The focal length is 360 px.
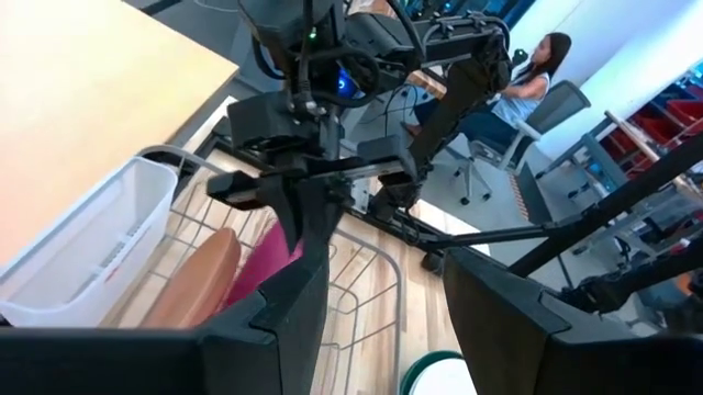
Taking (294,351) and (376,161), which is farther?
(376,161)

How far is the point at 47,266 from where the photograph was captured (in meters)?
0.307

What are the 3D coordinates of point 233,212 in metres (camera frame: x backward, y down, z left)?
(-0.616, 0.020, 0.211)

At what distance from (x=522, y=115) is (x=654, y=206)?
5.524 feet

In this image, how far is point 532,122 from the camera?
2.622m

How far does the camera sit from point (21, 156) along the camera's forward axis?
49.1cm

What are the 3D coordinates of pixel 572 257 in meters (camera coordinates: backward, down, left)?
(-3.116, 0.498, -1.926)

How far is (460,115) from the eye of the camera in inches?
22.96

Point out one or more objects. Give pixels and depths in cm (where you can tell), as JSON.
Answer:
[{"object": "white holder", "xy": [89, 263]}, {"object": "table", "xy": [93, 71], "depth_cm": 66.2}, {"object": "magenta plate", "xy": [269, 261]}, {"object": "salmon-orange plate", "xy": [200, 279], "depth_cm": 34.4}]

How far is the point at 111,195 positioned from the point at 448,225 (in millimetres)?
733

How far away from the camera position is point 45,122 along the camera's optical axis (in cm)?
54.4

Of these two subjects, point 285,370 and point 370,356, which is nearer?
point 285,370

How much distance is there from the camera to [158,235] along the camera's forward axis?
0.439 meters

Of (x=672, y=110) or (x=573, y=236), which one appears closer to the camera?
(x=573, y=236)

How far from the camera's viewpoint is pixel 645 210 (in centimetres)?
307.9

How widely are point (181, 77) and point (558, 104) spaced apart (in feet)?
8.519

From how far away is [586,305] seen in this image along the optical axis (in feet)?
2.929

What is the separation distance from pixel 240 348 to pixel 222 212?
598mm
